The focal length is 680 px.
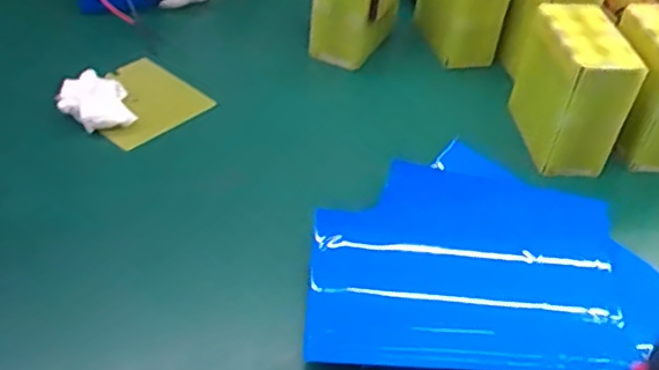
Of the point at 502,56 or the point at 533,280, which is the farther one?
the point at 502,56

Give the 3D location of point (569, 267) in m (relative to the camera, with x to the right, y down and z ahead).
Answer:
(0.209, 0.072, 0.587)

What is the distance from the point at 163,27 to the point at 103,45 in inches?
4.07

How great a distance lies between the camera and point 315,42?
874mm

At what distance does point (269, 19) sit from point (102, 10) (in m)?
0.317

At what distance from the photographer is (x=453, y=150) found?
29.58 inches

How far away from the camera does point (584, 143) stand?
72.7 cm

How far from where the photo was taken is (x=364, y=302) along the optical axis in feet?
1.809

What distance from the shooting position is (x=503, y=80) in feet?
3.040

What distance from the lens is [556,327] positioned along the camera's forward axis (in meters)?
0.535

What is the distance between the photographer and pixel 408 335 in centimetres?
52.9

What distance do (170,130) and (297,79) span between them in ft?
0.632

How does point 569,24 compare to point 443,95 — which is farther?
point 443,95

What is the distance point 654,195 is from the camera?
0.790 m

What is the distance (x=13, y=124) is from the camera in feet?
2.292

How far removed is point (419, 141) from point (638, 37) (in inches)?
12.02

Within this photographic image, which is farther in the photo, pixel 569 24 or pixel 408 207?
pixel 569 24

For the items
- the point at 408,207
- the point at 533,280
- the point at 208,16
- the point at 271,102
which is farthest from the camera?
the point at 208,16

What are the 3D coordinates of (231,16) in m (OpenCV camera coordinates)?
(-0.160, -0.275, 1.105)

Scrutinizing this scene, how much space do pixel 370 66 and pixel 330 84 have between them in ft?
0.219

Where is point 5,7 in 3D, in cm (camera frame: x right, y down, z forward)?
(-35.2, -19.3, 73.4)

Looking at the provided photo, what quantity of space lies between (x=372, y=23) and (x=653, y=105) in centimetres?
35.5

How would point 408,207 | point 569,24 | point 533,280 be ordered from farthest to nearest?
point 569,24 > point 408,207 > point 533,280
